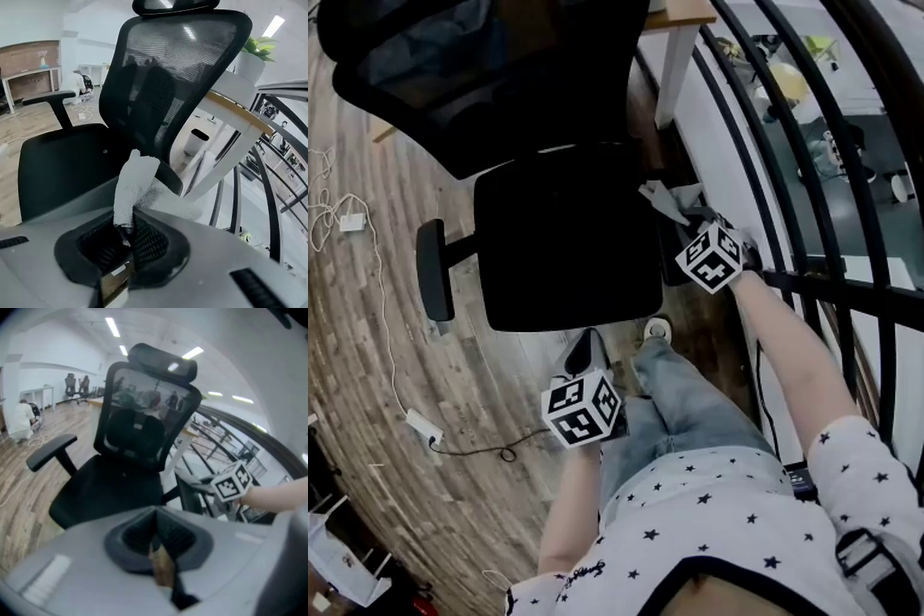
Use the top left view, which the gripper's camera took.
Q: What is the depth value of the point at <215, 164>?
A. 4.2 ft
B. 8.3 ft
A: A
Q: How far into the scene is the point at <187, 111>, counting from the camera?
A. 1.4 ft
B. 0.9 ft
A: B
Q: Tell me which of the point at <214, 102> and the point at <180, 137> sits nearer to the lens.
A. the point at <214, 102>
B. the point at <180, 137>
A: A
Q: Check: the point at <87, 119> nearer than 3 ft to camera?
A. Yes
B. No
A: B
